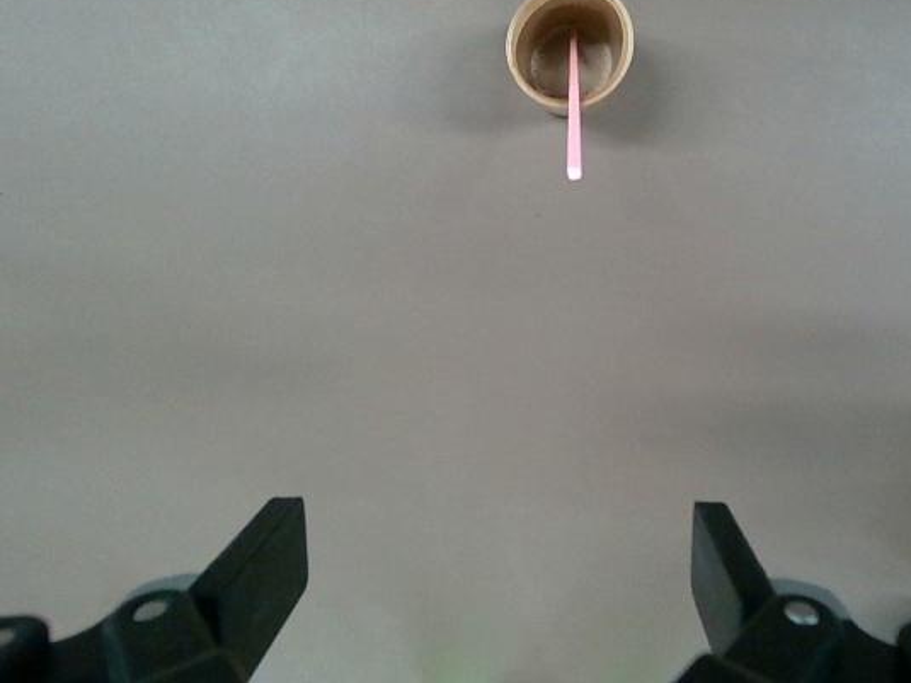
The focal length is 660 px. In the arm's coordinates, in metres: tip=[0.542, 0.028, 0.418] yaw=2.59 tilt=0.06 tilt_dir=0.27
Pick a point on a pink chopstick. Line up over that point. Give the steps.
Pink chopstick: at (572, 53)
Where the gripper would land: (552, 267)
Offset right in the picture ≈ 0.019 m
Offset up in the picture ≈ 0.168 m
Picture right, in the arm's axes = (cos(yaw), sin(yaw)) = (cos(2.59), sin(2.59)) = (-0.852, 0.524)
Picture up, in the arm's axes = (-sin(yaw), cos(yaw)) = (-0.524, -0.852)
Move = offset right × picture right + offset up × picture up = 0.019 × (-0.852, 0.524) + 0.168 × (-0.524, -0.852) = (-0.104, -0.133) m
Target = tip + move = (0.542, 0.028) + (-0.104, -0.133) = (0.438, -0.105) m
Length of the move = √((-0.104)² + (-0.133)²) = 0.169 m
Lined up before moving (within 0.02 m)? 0.169 ≥ 0.02, so no
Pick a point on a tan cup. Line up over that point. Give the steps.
Tan cup: at (584, 5)
Where the gripper would land: (552, 267)
Offset right in the picture ≈ 0.028 m
Offset up in the picture ≈ 0.197 m
Picture right, in the arm's axes = (cos(yaw), sin(yaw)) = (cos(2.59), sin(2.59)) = (-0.852, 0.524)
Picture up, in the arm's axes = (-sin(yaw), cos(yaw)) = (-0.524, -0.852)
Move = offset right × picture right + offset up × picture up = 0.028 × (-0.852, 0.524) + 0.197 × (-0.524, -0.852) = (-0.127, -0.153) m
Target = tip + move = (0.542, 0.028) + (-0.127, -0.153) = (0.415, -0.125) m
Length of the move = √((-0.127)² + (-0.153)²) = 0.199 m
Lined up before moving (within 0.02 m)? 0.199 ≥ 0.02, so no
